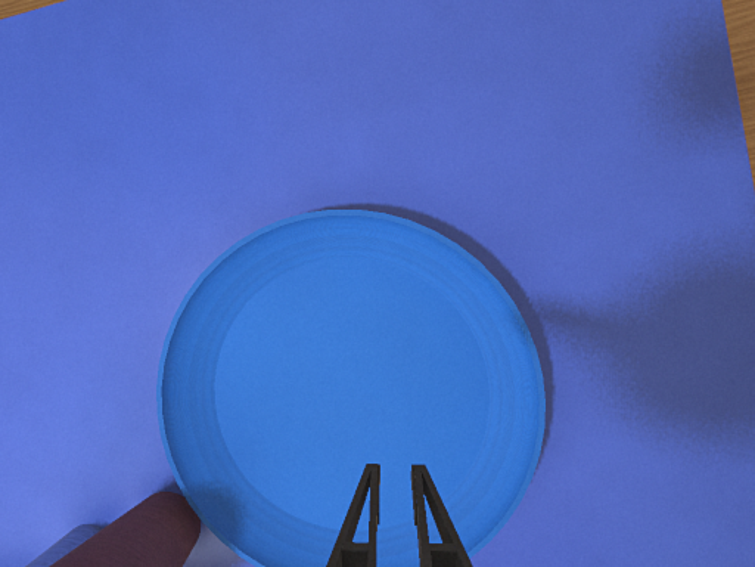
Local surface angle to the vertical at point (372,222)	43 deg
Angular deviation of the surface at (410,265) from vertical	64 deg
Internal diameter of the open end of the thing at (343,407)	25 centimeters
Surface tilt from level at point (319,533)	27 deg
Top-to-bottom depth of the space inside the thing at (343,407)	2 centimeters
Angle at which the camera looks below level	84 deg
